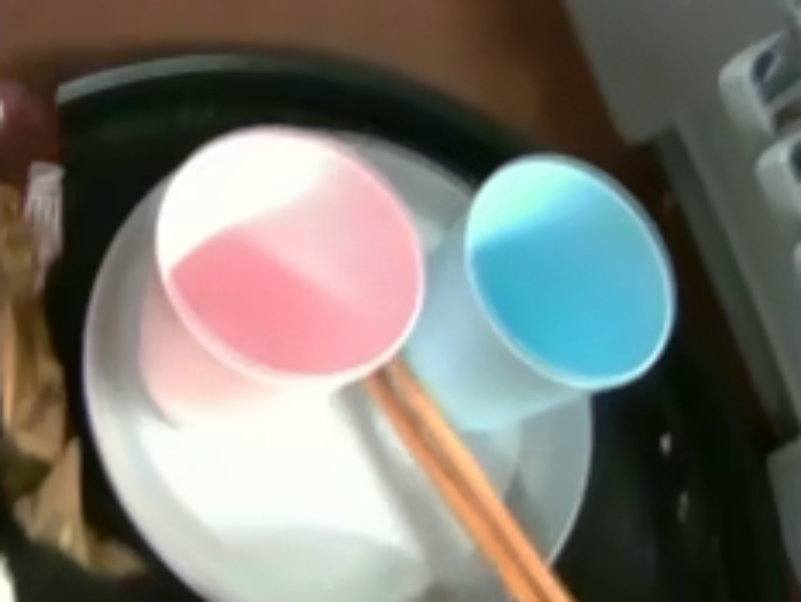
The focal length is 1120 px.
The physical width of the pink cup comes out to 8.0 centimeters.
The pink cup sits 32.4 centimeters from the camera.
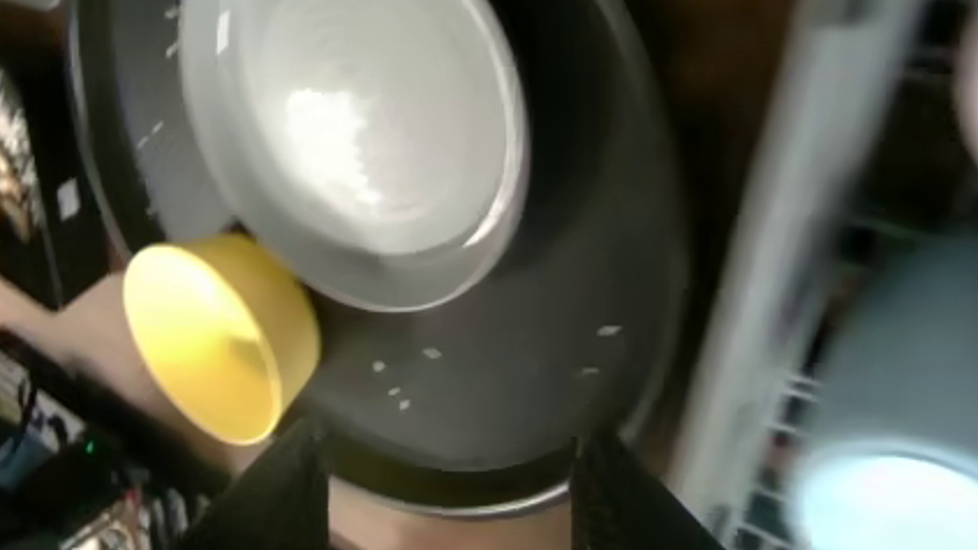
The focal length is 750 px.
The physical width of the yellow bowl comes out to 11.3 centimeters.
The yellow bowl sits 44.4 centimeters from the camera.
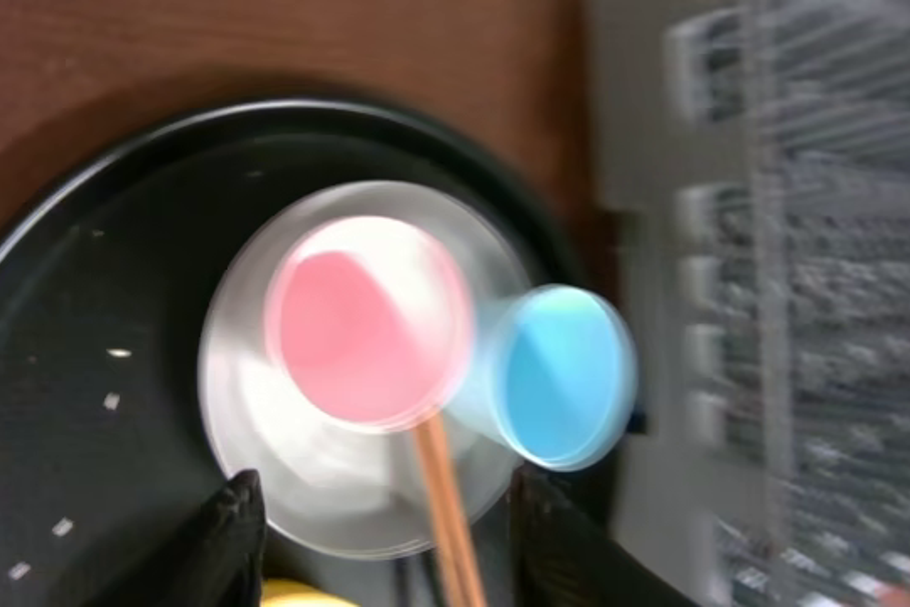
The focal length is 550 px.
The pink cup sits 20.4 centimeters from the camera.
